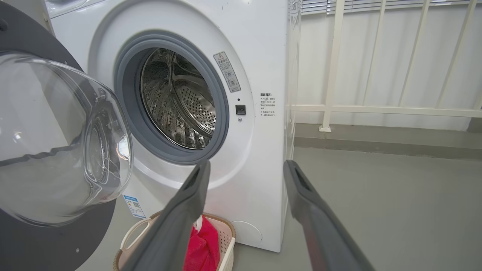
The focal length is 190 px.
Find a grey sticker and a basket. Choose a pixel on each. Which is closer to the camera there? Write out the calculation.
Grey sticker: pixel (220, 57), depth ≈ 36.9 cm
Basket: pixel (226, 233), depth ≈ 53.5 cm
Depths: 36.9 < 53.5
Closer: grey sticker
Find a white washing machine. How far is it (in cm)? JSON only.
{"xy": [193, 58], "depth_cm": 38.4}
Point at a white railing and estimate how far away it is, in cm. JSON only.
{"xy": [328, 107], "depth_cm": 118.3}
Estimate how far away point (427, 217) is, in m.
0.636
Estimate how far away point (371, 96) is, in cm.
114.5
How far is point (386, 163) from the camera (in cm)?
97.9
